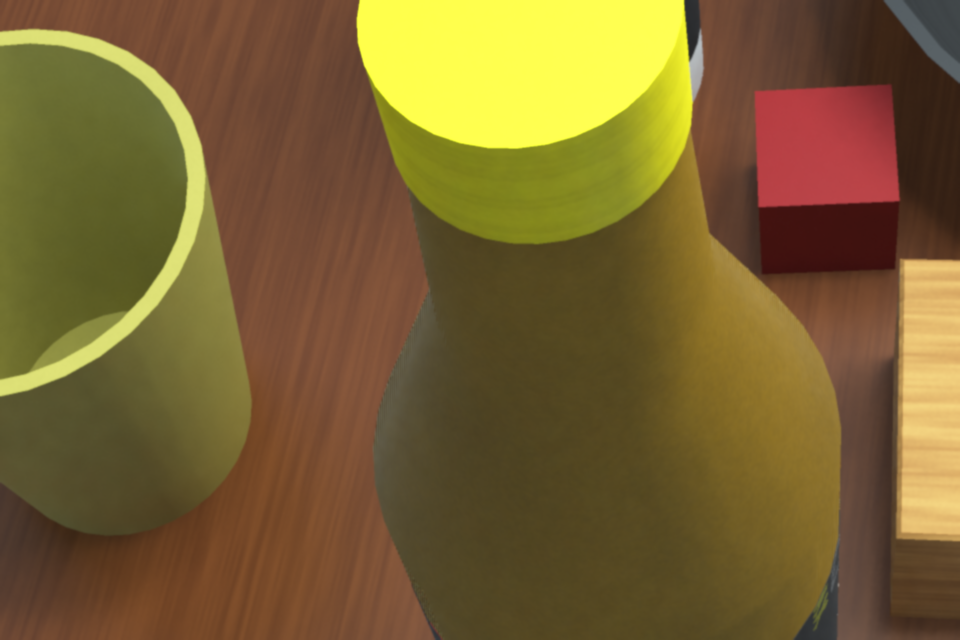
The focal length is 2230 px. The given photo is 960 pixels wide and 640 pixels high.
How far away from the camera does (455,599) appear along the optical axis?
0.27m

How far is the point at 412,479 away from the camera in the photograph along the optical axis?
0.27 meters

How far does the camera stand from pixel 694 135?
1.533ft

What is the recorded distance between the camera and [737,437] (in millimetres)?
255

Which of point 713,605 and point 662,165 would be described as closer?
point 662,165

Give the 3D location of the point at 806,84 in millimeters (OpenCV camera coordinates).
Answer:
(69, -50, 470)

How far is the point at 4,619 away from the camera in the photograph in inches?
17.17

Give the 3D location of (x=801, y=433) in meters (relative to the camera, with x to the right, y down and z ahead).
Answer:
(0.039, 0.014, 0.268)

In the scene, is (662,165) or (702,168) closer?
(662,165)

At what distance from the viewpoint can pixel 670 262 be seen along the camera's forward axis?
8.89 inches

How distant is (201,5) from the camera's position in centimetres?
50.1

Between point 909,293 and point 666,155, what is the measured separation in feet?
0.65

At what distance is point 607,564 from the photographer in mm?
259

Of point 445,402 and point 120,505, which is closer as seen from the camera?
point 445,402

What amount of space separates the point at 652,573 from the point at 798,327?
41 mm

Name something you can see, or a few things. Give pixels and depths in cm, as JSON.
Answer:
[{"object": "cube", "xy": [827, 179], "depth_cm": 42.7}]

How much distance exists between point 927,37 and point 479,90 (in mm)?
234

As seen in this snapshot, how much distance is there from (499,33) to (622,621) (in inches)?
3.54
